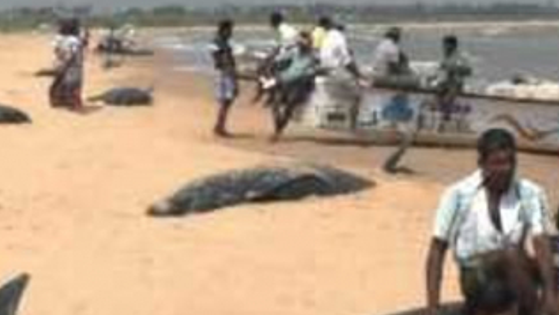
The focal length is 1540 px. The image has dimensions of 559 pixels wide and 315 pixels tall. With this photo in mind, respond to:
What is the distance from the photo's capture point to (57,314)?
957cm

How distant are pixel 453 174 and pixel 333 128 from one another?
3299 millimetres

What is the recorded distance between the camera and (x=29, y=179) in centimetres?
1559

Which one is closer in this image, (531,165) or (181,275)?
(181,275)

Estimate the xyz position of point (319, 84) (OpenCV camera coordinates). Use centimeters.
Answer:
(54, -100, 2100)

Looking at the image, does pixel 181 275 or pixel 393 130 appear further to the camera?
pixel 393 130

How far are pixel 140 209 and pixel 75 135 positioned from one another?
7.46 metres

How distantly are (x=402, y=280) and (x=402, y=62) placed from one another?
11489mm

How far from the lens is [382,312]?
9.70 m

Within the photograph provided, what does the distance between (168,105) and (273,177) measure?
14.9m

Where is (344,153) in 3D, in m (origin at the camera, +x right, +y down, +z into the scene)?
(0.84, -0.06, 20.08)

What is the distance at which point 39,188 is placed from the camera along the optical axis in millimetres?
14869

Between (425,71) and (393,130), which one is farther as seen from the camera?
(425,71)

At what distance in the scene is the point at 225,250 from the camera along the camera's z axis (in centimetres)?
1167

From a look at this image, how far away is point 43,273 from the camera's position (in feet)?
35.3

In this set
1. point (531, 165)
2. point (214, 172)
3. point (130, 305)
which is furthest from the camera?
point (531, 165)

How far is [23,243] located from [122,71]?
3243cm

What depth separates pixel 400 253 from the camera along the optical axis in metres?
11.7

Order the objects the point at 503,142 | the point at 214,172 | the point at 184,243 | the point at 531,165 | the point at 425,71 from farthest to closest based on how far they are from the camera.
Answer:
the point at 425,71, the point at 531,165, the point at 214,172, the point at 184,243, the point at 503,142

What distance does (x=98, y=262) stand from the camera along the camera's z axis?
11.2 metres

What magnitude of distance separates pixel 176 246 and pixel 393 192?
3.72 meters

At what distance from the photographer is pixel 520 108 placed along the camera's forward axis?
21.1m

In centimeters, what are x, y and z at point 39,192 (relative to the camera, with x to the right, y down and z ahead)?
(-227, 33, 1460)
